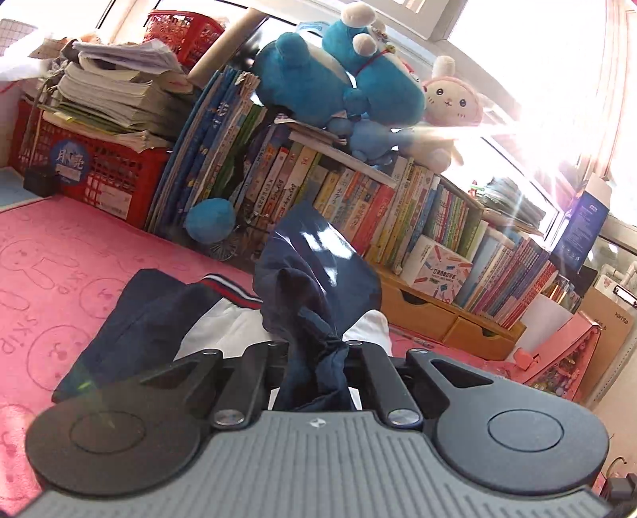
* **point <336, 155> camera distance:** 46.1 cm
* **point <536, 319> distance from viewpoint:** 59.4 cm
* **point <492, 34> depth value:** 52.4 cm
